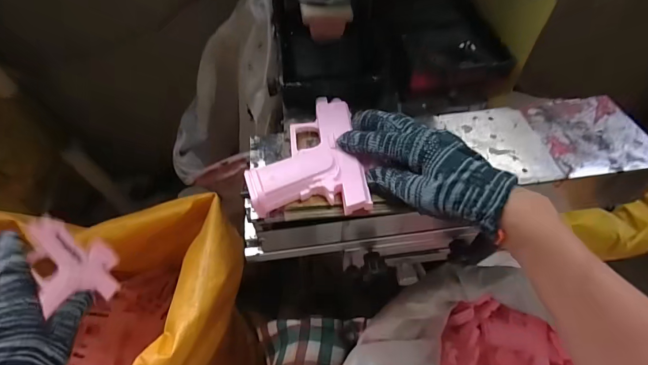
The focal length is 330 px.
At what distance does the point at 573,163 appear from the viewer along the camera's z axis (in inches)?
13.33

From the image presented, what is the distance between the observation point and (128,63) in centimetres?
113.7

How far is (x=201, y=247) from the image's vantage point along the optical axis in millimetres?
468

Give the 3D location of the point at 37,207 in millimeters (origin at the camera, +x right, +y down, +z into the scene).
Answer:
(-899, 79, 1019)

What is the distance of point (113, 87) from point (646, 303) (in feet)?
4.391

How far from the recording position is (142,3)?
112.2 centimetres

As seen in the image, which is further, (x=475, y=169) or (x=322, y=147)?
(x=322, y=147)

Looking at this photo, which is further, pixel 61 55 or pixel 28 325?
pixel 61 55

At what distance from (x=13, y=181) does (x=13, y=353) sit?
1.005 m

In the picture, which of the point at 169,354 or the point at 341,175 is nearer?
the point at 341,175

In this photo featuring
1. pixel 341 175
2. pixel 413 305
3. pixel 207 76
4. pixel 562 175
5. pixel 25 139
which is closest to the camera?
pixel 341 175

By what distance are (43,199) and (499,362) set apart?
130.5 cm

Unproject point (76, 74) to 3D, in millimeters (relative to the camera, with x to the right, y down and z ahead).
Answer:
(-753, -329, 1000)

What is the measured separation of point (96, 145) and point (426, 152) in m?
1.202

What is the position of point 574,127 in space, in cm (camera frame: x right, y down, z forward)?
(27.0, -5.9, 37.1)

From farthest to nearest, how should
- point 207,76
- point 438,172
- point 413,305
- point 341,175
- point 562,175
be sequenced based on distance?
point 207,76 > point 413,305 > point 562,175 > point 341,175 > point 438,172

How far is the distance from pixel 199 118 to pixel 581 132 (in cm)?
71.5

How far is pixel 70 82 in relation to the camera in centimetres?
99.0

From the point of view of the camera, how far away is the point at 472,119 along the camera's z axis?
38.2cm

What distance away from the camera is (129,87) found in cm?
115.8

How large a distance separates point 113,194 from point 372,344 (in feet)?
3.851

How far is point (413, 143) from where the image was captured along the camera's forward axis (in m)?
0.265

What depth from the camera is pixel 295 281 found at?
3.176ft
